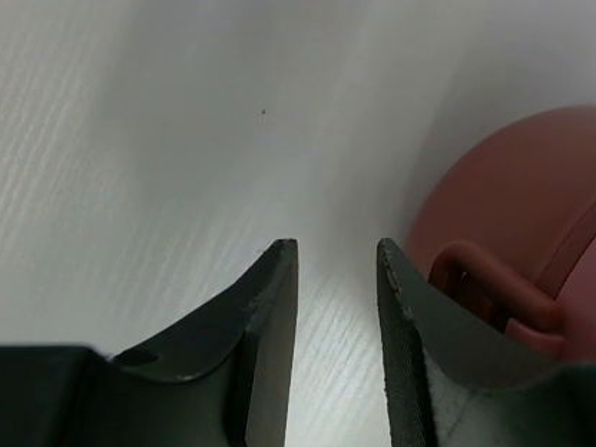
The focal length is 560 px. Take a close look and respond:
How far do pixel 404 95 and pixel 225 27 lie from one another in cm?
6.8

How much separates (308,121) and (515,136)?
0.237 ft

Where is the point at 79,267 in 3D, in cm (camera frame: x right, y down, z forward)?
(-7.3, 1.4, 19.4)

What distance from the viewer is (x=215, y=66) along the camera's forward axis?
18.6 centimetres

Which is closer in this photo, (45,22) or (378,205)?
(45,22)

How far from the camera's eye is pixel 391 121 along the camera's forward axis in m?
0.201

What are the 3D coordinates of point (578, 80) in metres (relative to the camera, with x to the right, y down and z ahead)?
(0.111, -0.056, 0.211)

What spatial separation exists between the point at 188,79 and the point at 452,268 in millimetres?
105

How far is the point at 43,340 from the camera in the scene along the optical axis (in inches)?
7.76

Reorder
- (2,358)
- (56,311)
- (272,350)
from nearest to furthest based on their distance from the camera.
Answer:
1. (2,358)
2. (272,350)
3. (56,311)

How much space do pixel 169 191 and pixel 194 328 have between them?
109mm

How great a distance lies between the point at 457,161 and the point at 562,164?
62 mm

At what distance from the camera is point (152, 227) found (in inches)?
7.67

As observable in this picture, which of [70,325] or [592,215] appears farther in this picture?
[70,325]

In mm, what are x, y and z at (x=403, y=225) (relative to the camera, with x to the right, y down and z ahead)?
(40, 1, 211)

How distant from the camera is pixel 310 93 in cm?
19.4

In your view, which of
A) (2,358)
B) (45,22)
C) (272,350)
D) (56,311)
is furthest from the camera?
(56,311)

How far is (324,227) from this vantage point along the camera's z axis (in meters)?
0.206

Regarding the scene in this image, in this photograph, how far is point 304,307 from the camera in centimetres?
21.2

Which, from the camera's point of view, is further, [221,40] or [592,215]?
[221,40]

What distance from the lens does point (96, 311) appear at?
0.650 ft

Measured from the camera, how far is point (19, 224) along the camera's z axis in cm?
18.7
